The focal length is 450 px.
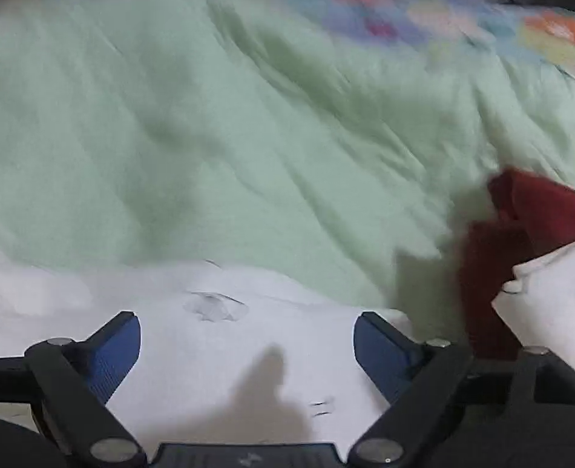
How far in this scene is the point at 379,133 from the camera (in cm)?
38.5

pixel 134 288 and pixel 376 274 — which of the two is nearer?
pixel 134 288

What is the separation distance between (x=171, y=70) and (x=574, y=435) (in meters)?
0.42

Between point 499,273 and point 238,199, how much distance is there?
0.18m

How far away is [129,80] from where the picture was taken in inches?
16.32

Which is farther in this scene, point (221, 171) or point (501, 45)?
point (501, 45)

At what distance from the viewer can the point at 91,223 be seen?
35.6 cm

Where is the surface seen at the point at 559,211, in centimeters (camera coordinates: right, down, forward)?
(14.5, -1.0, 20.8)

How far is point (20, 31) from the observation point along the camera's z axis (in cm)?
41.6

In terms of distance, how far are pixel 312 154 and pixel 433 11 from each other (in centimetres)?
52.9

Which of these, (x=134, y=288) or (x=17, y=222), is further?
(x=17, y=222)

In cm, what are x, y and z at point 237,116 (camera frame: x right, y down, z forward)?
(-4.2, -10.0, 37.4)

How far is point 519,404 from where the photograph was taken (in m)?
0.07

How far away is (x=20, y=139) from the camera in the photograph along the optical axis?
374mm

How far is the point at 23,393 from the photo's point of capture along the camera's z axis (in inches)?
3.02

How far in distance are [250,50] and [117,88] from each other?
0.464 ft

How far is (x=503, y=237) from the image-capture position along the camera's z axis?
0.859ft

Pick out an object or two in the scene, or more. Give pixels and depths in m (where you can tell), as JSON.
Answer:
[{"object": "flowered bedcover", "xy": [548, 36], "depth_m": 0.692}, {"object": "dark red garment", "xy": [523, 230]}]
